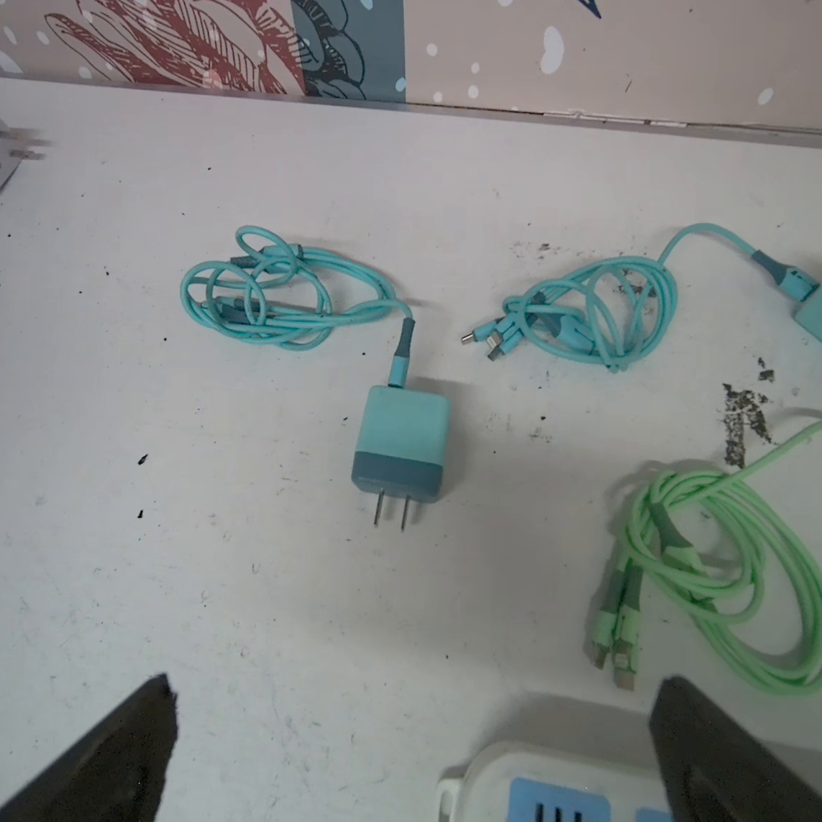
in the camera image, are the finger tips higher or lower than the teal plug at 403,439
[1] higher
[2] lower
2
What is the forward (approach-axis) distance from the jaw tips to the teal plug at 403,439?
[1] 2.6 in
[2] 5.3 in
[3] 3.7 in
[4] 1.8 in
2
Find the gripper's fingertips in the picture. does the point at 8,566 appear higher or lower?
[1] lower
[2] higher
2
